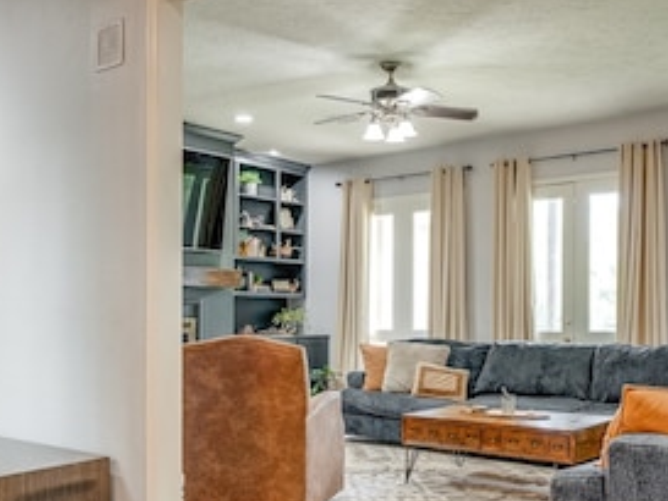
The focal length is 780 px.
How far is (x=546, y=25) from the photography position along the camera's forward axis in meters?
4.94

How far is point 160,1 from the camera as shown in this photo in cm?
322

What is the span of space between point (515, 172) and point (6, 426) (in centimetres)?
553

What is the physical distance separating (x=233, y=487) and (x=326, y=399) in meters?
0.73

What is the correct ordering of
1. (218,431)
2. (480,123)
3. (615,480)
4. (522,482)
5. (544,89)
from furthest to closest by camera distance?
1. (480,123)
2. (544,89)
3. (522,482)
4. (218,431)
5. (615,480)

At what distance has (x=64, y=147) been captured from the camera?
3587 mm

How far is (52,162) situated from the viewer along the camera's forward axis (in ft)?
12.0

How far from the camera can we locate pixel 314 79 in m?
6.18

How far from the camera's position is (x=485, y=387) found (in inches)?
264

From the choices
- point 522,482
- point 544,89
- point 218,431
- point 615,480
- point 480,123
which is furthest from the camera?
point 480,123

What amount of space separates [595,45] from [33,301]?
389 centimetres

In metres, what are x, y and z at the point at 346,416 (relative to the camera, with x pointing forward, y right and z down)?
(6.63, 0.12, 1.44)

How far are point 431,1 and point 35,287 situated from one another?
8.81 ft

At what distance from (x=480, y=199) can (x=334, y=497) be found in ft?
14.4

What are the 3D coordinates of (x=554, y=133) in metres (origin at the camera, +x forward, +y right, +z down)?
(7.66, 2.18, -1.14)

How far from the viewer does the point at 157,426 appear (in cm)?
312

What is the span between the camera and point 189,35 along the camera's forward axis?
5.25 m

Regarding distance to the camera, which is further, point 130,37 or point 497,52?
point 497,52

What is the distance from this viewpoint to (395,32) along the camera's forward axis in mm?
5120

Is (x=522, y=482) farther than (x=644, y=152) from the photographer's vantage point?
No

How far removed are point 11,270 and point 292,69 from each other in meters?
2.83

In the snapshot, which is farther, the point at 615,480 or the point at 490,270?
the point at 490,270

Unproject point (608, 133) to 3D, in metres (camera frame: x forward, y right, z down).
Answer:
(7.30, 2.59, -1.09)
